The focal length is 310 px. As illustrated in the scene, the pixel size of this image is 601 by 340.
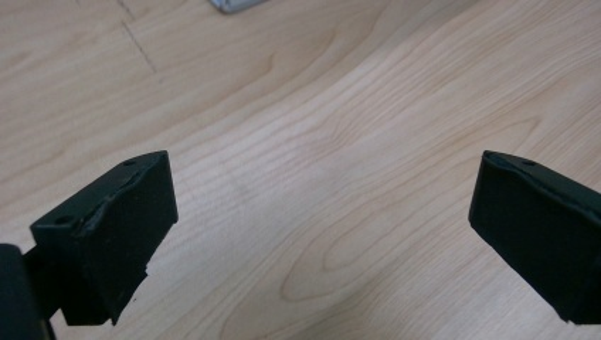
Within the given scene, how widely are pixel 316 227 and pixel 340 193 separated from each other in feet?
0.07

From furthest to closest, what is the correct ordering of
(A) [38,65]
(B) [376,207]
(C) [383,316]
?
(A) [38,65]
(B) [376,207]
(C) [383,316]

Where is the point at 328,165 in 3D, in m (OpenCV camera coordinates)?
(0.014, -0.003, 0.163)

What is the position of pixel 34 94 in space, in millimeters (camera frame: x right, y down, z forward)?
(-162, -46, 186)

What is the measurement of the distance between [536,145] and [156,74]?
0.23m

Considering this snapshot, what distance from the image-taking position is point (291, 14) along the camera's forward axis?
0.741ft

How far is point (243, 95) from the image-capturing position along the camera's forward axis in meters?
0.19

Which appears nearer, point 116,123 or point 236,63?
point 116,123

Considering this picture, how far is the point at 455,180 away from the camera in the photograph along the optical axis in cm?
15.9

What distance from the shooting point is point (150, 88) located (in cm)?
18.9

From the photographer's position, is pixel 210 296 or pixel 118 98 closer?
pixel 210 296

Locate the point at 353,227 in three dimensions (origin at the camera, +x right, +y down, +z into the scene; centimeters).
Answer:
(2.5, 2.7, 14.6)

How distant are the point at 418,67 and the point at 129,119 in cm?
18.1

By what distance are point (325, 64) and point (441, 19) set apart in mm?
101

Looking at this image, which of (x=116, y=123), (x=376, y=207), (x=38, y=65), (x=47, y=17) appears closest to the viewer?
(x=376, y=207)

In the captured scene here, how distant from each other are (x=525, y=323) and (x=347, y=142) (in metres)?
0.11

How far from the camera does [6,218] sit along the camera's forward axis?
0.481 ft

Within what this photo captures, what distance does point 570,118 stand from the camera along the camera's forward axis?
18.0cm

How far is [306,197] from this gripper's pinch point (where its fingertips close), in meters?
0.04

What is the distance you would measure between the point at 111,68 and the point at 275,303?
17.9 cm

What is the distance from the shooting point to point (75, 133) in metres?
0.17

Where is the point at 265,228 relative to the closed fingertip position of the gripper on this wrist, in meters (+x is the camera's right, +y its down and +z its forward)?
(-0.026, 0.026, 0.034)

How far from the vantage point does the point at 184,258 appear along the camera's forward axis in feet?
0.45

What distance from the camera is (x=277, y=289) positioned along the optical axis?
13.2 centimetres

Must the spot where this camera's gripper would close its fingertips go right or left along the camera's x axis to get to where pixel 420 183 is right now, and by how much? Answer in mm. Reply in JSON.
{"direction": "right", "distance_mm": 52}

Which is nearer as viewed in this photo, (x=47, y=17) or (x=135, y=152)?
(x=135, y=152)

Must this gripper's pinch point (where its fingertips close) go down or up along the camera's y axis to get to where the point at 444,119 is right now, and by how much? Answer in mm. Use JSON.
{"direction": "up", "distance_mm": 31}
